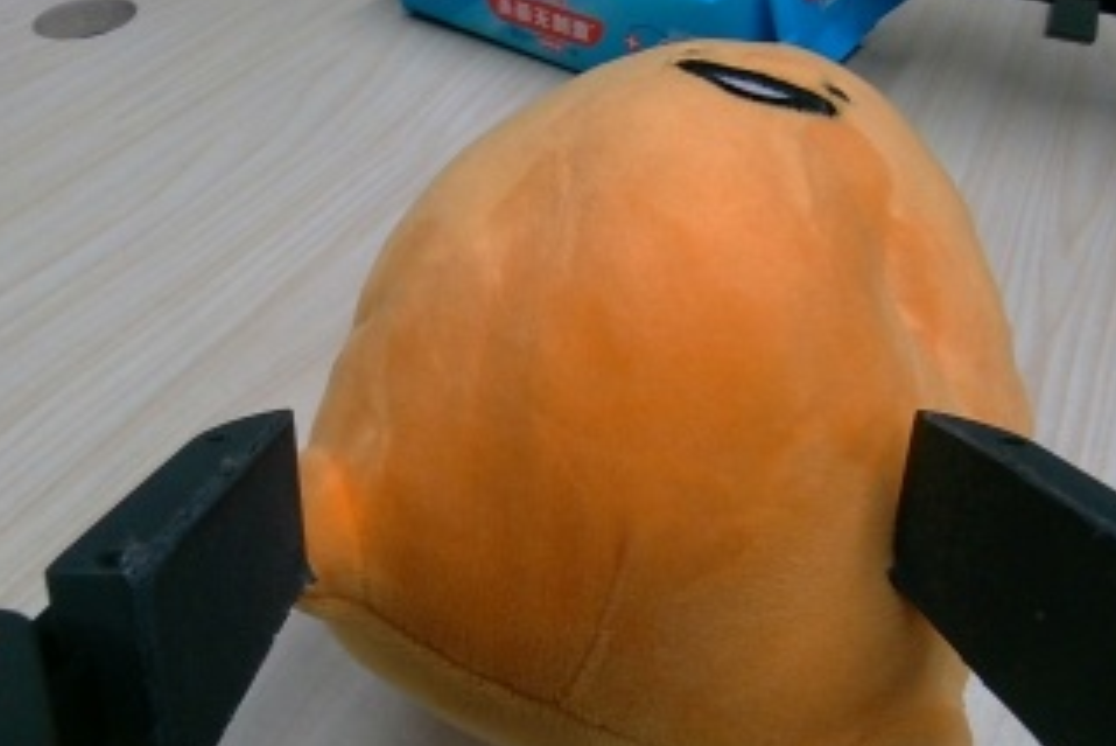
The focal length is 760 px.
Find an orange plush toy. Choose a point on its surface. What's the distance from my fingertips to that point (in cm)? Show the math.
Where the fingertips would meet: pixel (601, 443), depth ≈ 11.2 cm
Orange plush toy: pixel (676, 302), depth ≈ 8.7 cm
Ahead = object depth - fingertip depth = 8.7 - 11.2 = -2.5 cm
Right of the fingertips ≈ 0.6 cm
Down from the fingertips ≈ -1.8 cm
Distance = sqrt(ahead^2 + right^2 + down^2) = sqrt((-2.5)^2 + 0.6^2 + (-1.8)^2) = 3.1 cm
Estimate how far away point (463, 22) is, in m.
0.348
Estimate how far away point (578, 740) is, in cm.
9.8
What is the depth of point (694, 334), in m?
0.087
